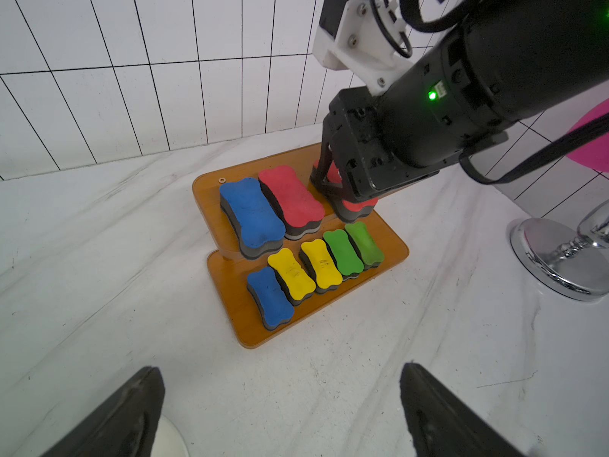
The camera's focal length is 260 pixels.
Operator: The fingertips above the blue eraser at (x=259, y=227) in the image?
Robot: no
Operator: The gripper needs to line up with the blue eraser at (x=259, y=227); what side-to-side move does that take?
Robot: 11 mm to the left
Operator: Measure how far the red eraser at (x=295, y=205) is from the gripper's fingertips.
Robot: roughly 143 mm
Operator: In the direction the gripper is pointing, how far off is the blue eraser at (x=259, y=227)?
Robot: roughly 118 mm
